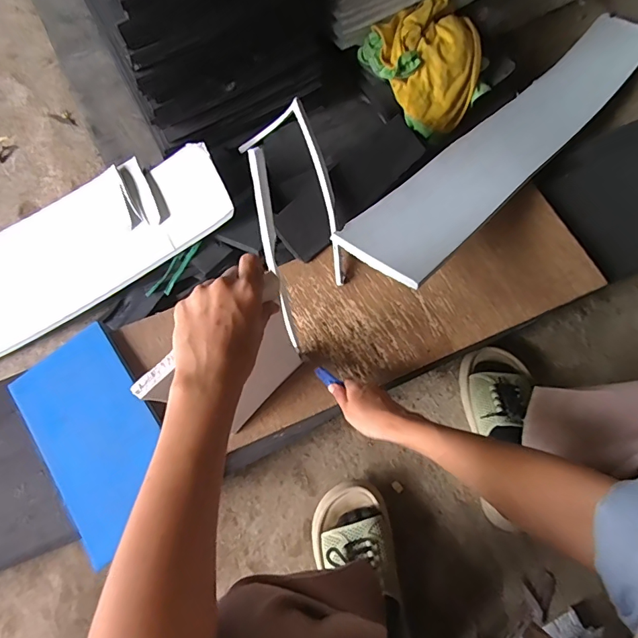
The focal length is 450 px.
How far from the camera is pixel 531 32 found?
0.910 meters

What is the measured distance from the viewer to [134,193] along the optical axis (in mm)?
703

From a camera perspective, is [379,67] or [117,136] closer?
[379,67]

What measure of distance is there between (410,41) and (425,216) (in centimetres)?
32.3

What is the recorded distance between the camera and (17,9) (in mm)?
1023

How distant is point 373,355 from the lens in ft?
2.060

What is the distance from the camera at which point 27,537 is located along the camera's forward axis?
576mm

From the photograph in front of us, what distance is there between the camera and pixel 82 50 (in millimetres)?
965

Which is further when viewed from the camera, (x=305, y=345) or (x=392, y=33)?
(x=392, y=33)

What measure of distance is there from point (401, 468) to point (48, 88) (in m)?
0.996

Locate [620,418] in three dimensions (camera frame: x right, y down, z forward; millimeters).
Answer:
(272, 90, 408)

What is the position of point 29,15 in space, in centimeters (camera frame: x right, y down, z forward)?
(-65.8, -68.9, 100.9)

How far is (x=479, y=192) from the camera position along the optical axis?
25.79 inches

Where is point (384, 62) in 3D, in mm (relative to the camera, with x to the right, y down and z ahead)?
(108, -422, 731)

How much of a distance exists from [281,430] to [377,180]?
420 millimetres

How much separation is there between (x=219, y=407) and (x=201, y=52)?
1.777 feet

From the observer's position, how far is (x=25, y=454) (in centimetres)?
62.3

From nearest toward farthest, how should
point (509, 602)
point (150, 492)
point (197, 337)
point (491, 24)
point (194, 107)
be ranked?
point (150, 492) < point (197, 337) < point (509, 602) < point (194, 107) < point (491, 24)

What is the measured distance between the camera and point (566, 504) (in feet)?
1.116

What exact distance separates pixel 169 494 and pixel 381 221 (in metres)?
0.451

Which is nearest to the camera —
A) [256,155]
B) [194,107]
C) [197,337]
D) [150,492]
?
[150,492]

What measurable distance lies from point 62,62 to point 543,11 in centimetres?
102.3

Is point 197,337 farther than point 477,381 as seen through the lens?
No
